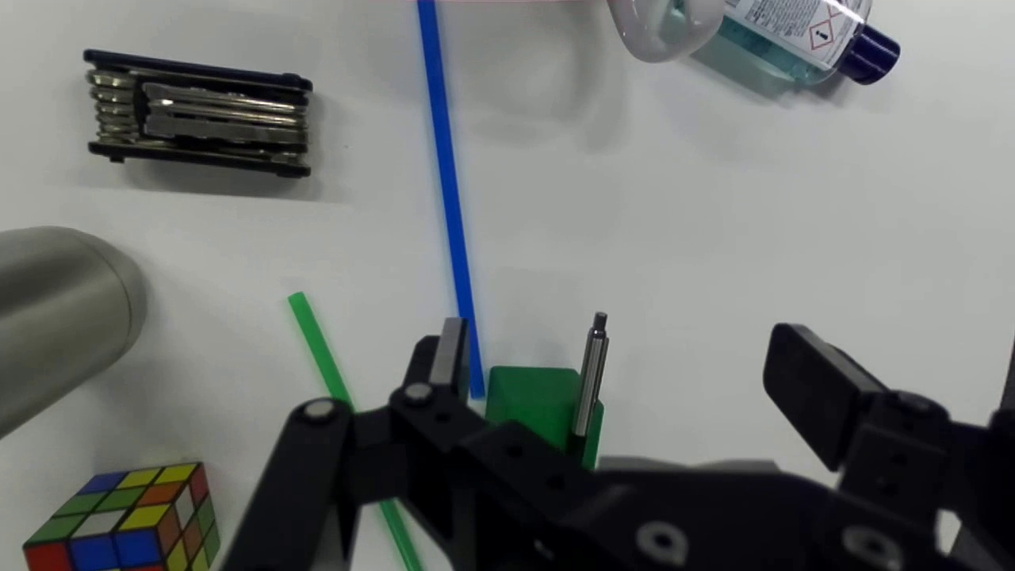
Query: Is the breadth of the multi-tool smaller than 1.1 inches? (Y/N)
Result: N
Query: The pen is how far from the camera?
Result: 9.9 inches
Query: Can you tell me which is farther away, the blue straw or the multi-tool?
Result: the blue straw
